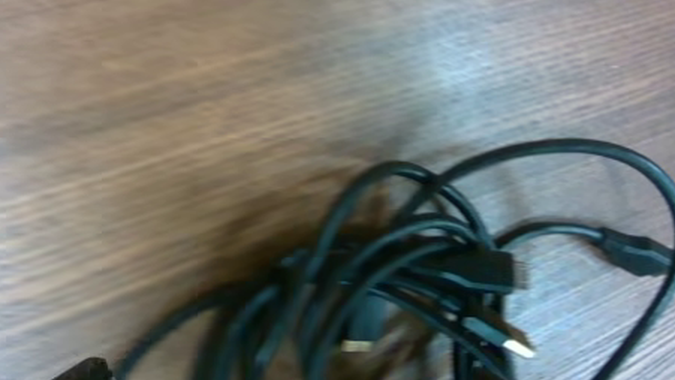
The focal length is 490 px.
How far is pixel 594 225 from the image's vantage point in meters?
0.252

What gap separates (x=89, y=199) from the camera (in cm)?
14.5

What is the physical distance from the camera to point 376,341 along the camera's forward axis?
0.662 feet

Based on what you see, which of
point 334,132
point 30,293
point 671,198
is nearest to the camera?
point 30,293

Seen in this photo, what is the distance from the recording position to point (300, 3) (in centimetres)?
16.7

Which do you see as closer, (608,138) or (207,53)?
(207,53)

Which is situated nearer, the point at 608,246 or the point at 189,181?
the point at 189,181

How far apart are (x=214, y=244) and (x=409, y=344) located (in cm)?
9.9

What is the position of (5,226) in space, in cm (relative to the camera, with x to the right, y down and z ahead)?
(-9.9, 1.1, 13.5)

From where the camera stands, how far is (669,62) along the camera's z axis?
0.258 m

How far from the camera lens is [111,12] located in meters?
0.141

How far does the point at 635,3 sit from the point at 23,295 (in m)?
0.281

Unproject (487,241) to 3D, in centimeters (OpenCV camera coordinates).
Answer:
(6.1, 2.1, 20.5)

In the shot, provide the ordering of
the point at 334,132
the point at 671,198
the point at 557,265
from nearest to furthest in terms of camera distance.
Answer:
the point at 334,132 → the point at 557,265 → the point at 671,198

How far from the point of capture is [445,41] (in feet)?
0.643

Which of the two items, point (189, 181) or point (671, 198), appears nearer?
point (189, 181)

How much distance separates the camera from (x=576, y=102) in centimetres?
23.3

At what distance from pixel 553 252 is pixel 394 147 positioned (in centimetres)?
10.6

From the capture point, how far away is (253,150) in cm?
16.7

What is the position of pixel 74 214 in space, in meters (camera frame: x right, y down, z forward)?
(-0.082, 0.008, 0.143)

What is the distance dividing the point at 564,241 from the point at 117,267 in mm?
204

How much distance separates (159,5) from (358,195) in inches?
3.51
